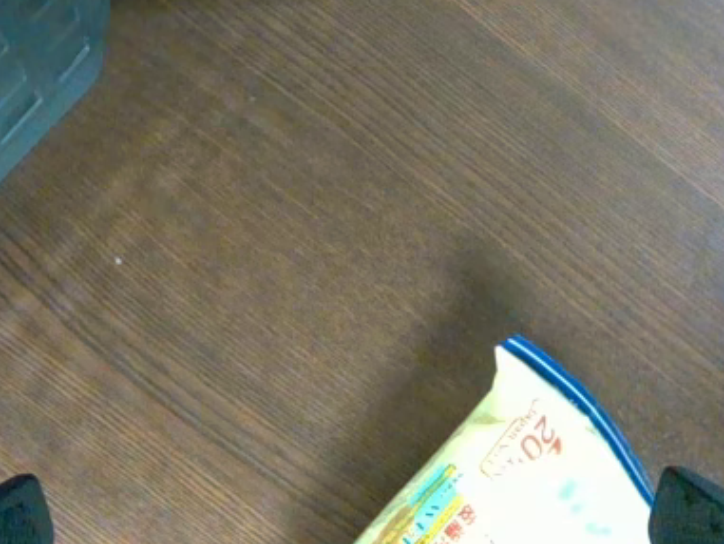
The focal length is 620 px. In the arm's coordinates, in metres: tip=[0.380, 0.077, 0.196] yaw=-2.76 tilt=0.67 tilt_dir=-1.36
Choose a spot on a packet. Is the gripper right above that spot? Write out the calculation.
Packet: pixel (512, 531)
Spot straight below the gripper: (292, 445)
Error right in the image ≈ 0.094 m
Error up in the image ≈ -0.034 m
Image right, in the arm's axes = (cos(yaw), sin(yaw)) = (cos(-2.76), sin(-2.76)) = (-0.928, -0.372)
Image up, in the arm's axes = (-sin(yaw), cos(yaw)) = (0.372, -0.928)
Move = error right × image right + error up × image up = 0.094 × (-0.928, -0.372) + (-0.034) × (0.372, -0.928) = (-0.100, -0.003) m
Target = tip + move = (0.380, 0.077) + (-0.100, -0.003) = (0.280, 0.074) m
Length of the move = √((-0.100)² + (-0.003)²) = 0.100 m
Lined up (within 0.02 m)? 0.100 ≥ 0.02, so no
